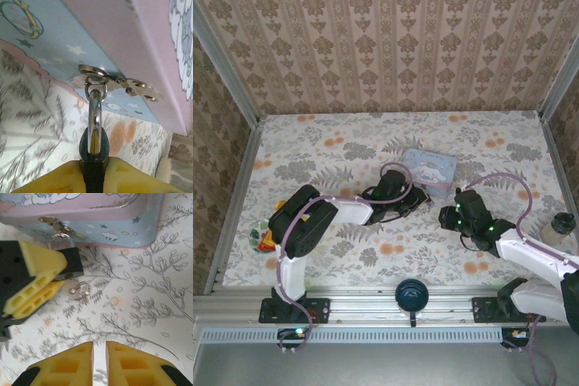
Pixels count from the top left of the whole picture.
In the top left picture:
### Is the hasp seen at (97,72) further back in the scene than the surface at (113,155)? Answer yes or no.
No

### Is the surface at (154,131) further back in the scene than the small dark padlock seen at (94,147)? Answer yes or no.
Yes

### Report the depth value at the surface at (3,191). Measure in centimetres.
10.9 centimetres or so.

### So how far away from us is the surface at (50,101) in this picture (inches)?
It's 5.0 inches away.

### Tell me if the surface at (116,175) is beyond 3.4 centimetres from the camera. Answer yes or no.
Yes

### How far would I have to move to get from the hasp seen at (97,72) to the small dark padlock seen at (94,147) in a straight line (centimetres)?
That's roughly 2.8 centimetres.

